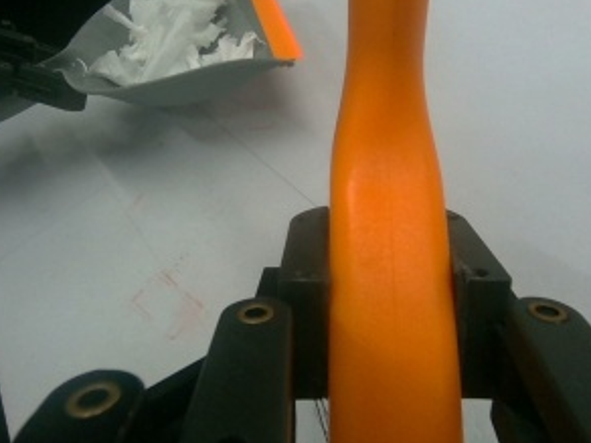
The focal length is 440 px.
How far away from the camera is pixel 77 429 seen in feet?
0.179

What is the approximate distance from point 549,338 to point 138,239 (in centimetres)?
27.0

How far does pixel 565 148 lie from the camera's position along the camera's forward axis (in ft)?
0.756

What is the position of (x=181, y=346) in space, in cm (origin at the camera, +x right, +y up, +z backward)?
(-5.9, -6.6, -23.6)

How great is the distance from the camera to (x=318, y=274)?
79 millimetres

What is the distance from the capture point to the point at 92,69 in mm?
317

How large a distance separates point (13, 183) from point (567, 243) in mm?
403

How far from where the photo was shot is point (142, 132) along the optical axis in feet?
1.196

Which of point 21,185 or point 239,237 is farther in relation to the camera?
point 21,185

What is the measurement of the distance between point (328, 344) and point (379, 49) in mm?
62

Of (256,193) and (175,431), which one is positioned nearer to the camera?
(175,431)

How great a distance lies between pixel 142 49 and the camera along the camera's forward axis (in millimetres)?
314

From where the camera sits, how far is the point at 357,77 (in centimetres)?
9.6

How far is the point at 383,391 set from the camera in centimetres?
7.1

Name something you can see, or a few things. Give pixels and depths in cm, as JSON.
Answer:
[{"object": "handle", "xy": [389, 179], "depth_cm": 8.7}, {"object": "dustpan", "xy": [181, 75], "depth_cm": 27.2}]

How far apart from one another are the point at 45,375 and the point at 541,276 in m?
0.264

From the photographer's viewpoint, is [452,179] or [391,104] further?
[452,179]

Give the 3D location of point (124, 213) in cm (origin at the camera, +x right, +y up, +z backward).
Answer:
(-11.6, 0.6, -31.3)
